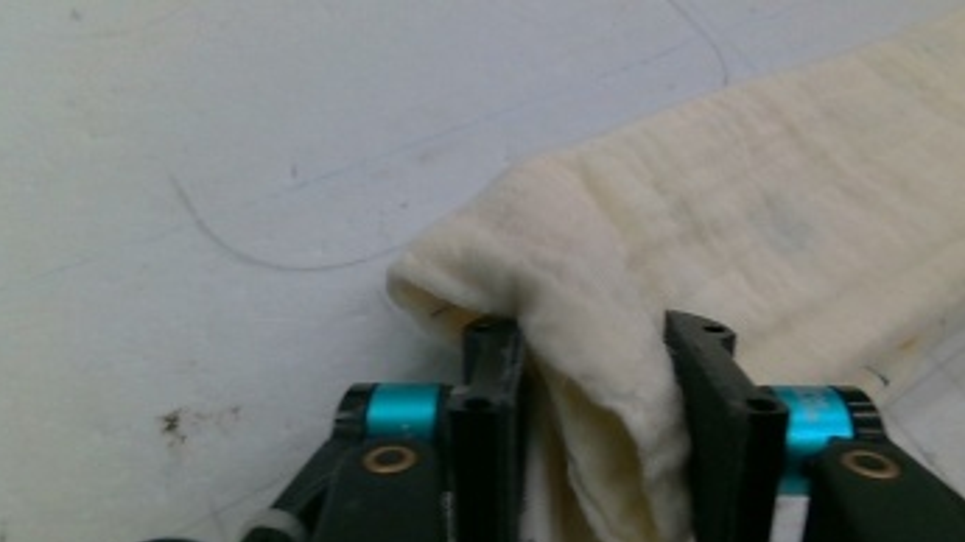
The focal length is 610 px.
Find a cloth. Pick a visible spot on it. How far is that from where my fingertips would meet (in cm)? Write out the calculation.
Where the fingertips would meet: pixel (586, 375), depth: about 11.4 cm
Cloth: pixel (812, 208), depth: about 12.8 cm
Forward = object depth - fingertip depth = 12.8 - 11.4 = 1.4 cm
Right of the fingertips: about 4.9 cm
Down from the fingertips: about -3.5 cm
Distance = sqrt(forward^2 + right^2 + down^2) = sqrt(1.4^2 + 4.9^2 + (-3.5)^2) = 6.2 cm
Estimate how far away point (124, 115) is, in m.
0.134
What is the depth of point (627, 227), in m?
0.102
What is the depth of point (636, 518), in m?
0.080
